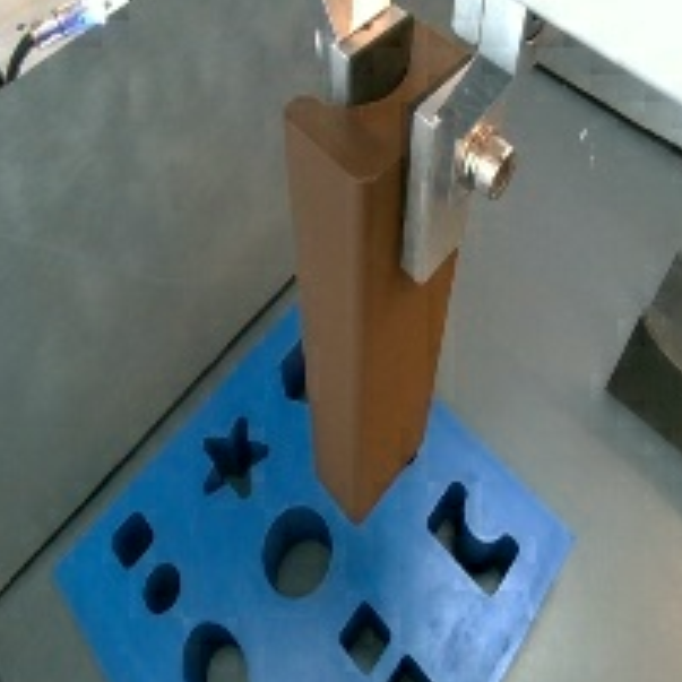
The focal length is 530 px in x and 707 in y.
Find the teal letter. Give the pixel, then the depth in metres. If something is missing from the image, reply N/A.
N/A
